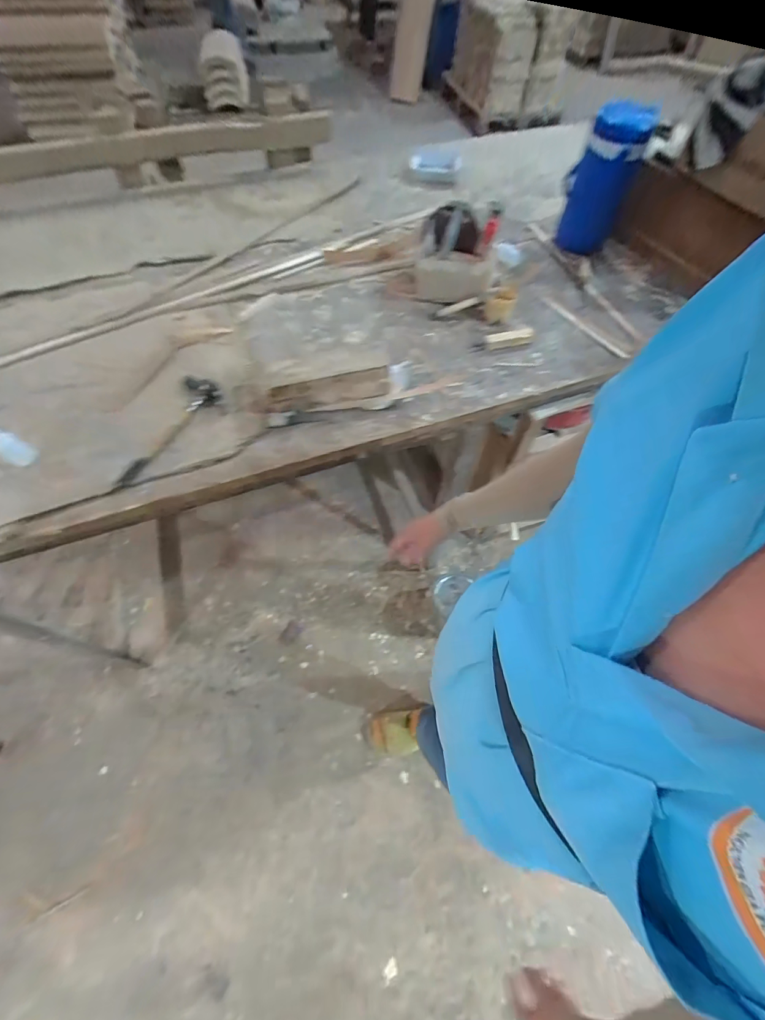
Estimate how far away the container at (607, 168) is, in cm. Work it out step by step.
Edges: (636, 102), (565, 252)
Physical span ≈ 36.7 cm
Apparent span = √((636 - 565)² + (252 - 102)²) = 166 px
Focal length ≈ 400 px
Depth = focal length · physical span / apparent span = 400 · 36.7 / 166 = 88.4 cm
